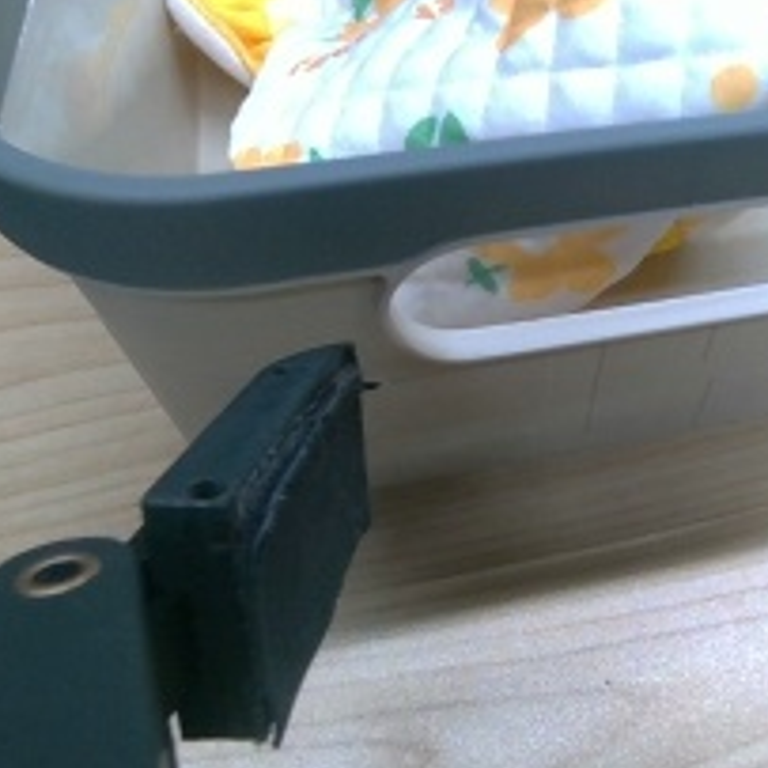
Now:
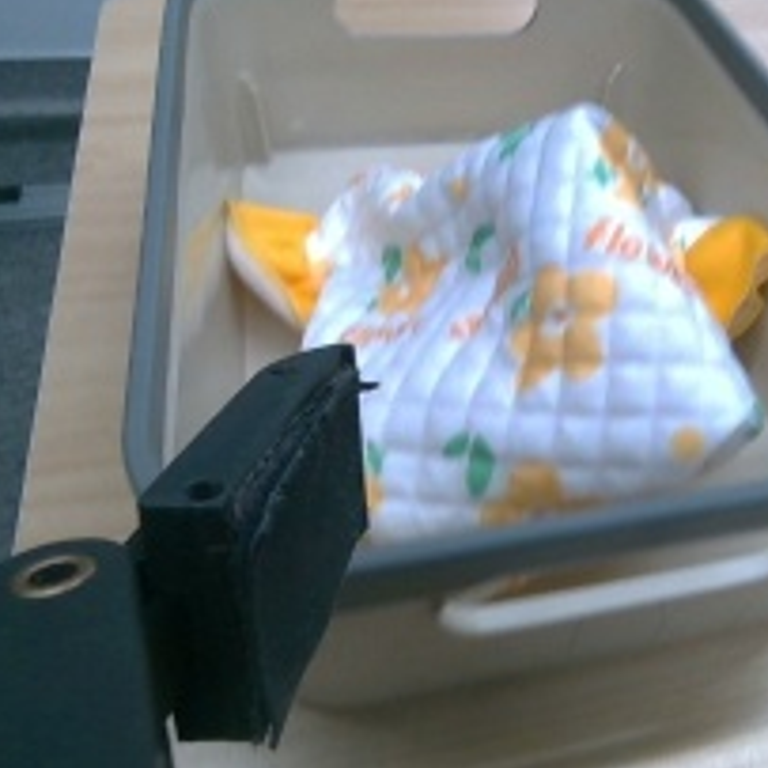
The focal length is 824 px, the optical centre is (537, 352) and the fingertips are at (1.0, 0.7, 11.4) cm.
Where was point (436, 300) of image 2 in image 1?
[406, 3]
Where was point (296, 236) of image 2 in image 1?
[259, 1]
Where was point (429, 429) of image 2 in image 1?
[388, 118]
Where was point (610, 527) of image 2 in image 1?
[627, 152]
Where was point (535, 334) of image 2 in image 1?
out of view
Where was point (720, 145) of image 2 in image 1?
out of view
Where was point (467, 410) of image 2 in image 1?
[434, 87]
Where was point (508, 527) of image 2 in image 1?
[475, 147]
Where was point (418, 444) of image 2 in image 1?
[374, 136]
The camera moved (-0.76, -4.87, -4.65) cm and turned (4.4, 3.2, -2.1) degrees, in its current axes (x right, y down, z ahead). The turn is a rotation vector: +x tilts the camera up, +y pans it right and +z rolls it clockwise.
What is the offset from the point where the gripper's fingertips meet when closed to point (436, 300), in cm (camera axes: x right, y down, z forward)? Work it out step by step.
Match in image 1: (406, 3)
Lens distortion: small
With the camera's turn undone = (406, 3) rotated by (-4.4, -3.2, 2.1) degrees = (374, 67)
Parallax in y = 67 − 300 = -233 px
Pixels from centre = 67 − 352 = -285 px
Depth = (focal length × move down − pixels from centre × move ahead) ÷ parallax = (824 × (-4.87) − (-285) × (-4.65)) ÷ (-233) = (-4012.88 − 1325.25) ÷ (-233) = -5338.13 ÷ (-233) = 22.9 cm
Right of the camera = (x − centre x) × depth ÷ focal length = (436 − 537) × 22.9 ÷ 824 = -2.8 cm
Down from the camera = (y − centre y) × depth ÷ focal length = (300 − 352) × 22.9 ÷ 824 = -1.4 cm
From the fingertips = (right, down, depth) − fingertips = (-2.8, -1.4, 22.9) − (1.0, 0.7, 11.4) = (-3.8, -2.1, 11.5) cm
Between the fingers? no
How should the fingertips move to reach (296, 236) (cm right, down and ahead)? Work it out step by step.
Match in image 1: (259, 1)
Lens distortion: small
With the camera's turn undone = (259, 1) rotated by (-4.4, -3.2, 2.1) degrees = (228, 57)
Parallax in y = 57 − 236 = -179 px
Pixels from centre = 57 − 352 = -295 px
Depth = (focal length × move down − pixels from centre × move ahead) ÷ parallax = (824 × (-4.87) − (-295) × (-4.65)) ÷ (-179) = (-4012.88 − 1371.75) ÷ (-179) = -5384.63 ÷ (-179) = 30.1 cm
Right of the camera = (x − centre x) × depth ÷ focal length = (296 − 537) × 30.1 ÷ 824 = -8.8 cm
Down from the camera = (y − centre y) × depth ÷ focal length = (236 − 352) × 30.1 ÷ 824 = -4.2 cm
From the fingertips = (right, down, depth) − fingertips = (-8.8, -4.2, 30.1) − (1.0, 0.7, 11.4) = (-9.8, -4.9, 18.7) cm
Between the fingers? no
